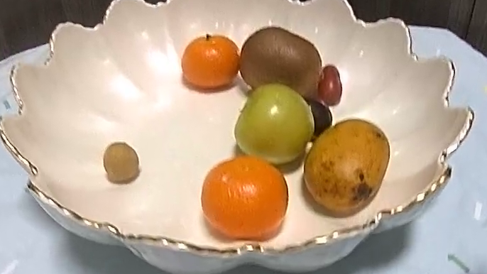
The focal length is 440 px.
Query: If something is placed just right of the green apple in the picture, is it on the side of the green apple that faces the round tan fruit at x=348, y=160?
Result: yes
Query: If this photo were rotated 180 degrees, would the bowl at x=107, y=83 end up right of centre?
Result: yes
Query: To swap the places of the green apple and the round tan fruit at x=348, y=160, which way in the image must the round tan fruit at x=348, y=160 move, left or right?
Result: left
